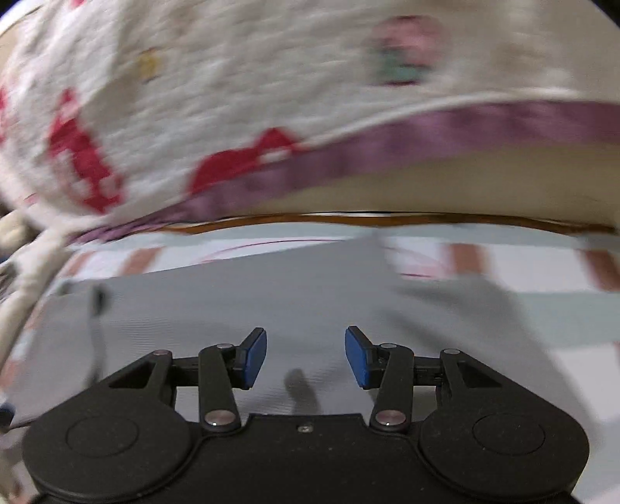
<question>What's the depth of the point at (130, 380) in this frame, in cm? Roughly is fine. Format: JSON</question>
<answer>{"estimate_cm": 7}</answer>
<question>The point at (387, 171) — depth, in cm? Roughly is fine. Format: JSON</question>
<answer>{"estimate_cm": 28}</answer>
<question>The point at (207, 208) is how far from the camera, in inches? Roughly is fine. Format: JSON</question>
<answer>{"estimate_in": 15}</answer>
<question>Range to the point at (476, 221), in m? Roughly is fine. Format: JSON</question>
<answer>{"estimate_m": 0.29}</answer>
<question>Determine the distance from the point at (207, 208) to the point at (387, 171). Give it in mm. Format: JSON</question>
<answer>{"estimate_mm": 243}</answer>
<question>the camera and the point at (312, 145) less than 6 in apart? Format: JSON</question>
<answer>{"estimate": false}</answer>
